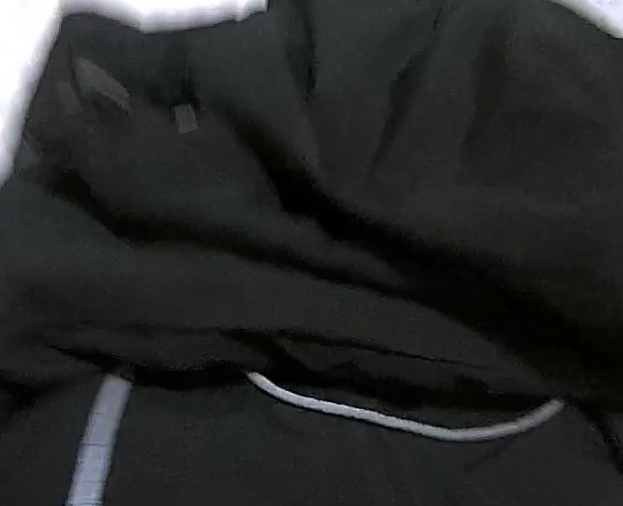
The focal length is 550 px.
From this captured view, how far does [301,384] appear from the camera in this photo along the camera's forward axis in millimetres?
132

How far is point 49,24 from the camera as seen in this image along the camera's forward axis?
0.367m

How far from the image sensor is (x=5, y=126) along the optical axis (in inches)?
9.84

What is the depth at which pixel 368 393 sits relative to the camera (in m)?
0.132

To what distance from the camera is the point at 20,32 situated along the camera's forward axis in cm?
35.2
